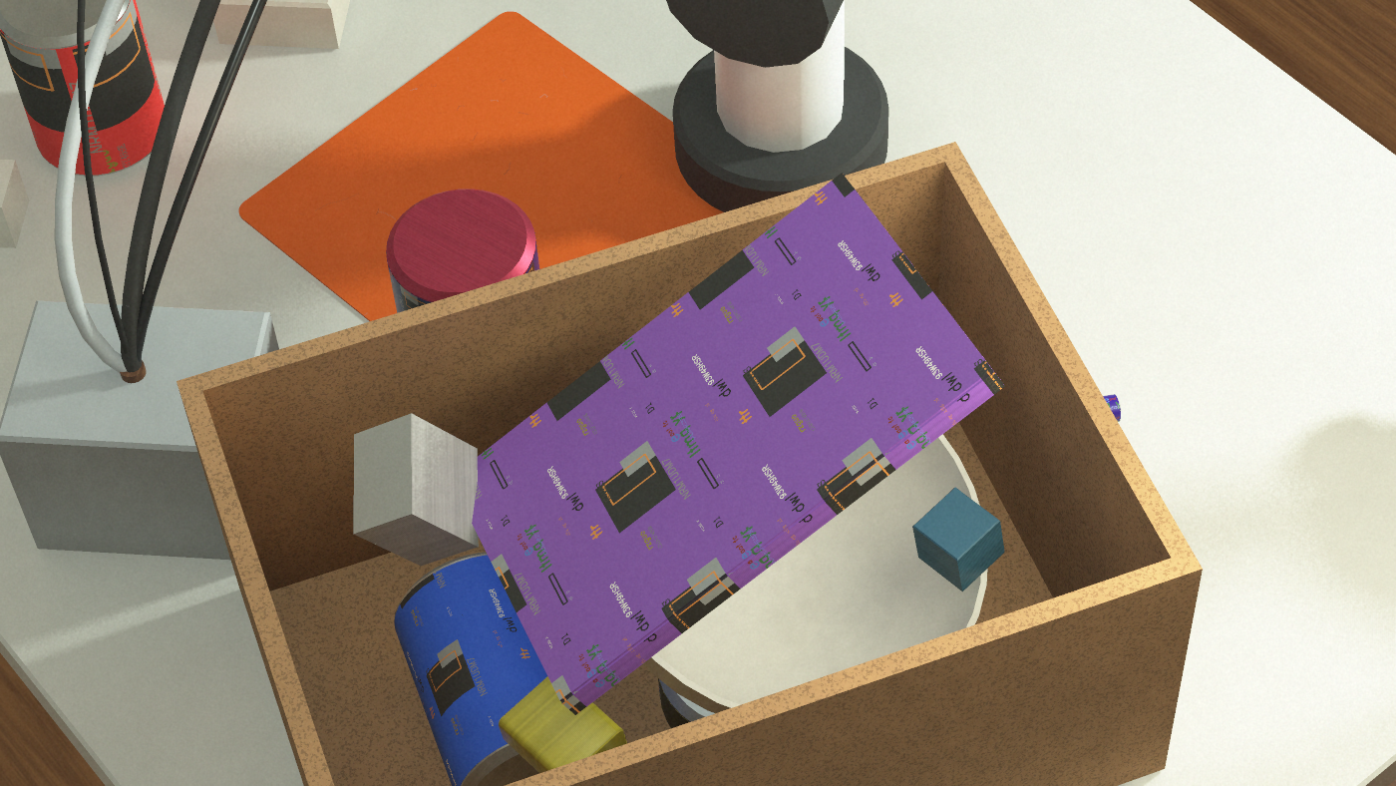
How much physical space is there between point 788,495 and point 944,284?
258 millimetres

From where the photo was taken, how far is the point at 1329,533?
1.41 m

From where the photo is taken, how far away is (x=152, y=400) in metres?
1.36

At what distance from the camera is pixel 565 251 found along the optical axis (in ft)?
5.03

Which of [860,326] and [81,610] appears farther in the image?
[81,610]

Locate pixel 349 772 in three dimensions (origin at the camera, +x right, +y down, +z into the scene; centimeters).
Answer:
(-16.5, 17.9, 134.2)

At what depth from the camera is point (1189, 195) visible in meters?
1.54

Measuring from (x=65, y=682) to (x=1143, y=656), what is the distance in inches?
20.61

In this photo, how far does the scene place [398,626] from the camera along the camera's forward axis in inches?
52.59

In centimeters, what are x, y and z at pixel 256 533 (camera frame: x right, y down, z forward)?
(-21.2, 6.7, 136.5)

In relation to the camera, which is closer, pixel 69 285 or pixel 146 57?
pixel 69 285

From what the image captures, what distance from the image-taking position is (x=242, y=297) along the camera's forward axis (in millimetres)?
1525

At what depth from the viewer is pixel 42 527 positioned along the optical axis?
1.41 m

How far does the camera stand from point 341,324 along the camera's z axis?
151.1 centimetres

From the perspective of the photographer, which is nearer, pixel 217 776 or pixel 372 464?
pixel 372 464

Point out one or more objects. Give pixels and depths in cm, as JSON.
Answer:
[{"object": "charger", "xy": [556, 730], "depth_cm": 124.2}]

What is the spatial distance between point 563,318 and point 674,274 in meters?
0.06

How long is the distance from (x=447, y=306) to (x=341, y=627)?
191 mm
